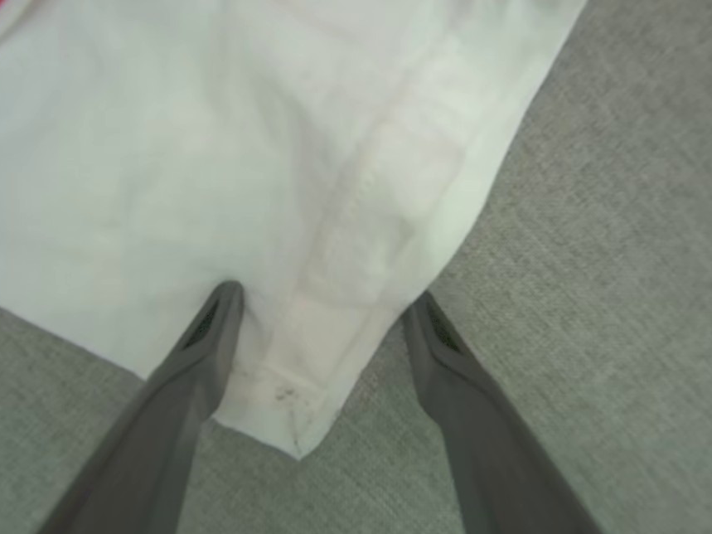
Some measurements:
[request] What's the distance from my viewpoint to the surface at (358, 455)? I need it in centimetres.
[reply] It's about 10.3 centimetres away.
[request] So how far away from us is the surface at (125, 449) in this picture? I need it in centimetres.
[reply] Depth: 5.8 centimetres.
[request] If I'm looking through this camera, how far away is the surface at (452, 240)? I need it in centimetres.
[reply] Its depth is about 9.3 centimetres.
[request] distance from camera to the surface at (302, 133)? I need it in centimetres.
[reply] I'd say 8.7 centimetres.
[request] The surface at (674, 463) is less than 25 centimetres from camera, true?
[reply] Yep.
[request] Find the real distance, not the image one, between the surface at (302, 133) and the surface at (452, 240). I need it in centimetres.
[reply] About 4.1 centimetres.
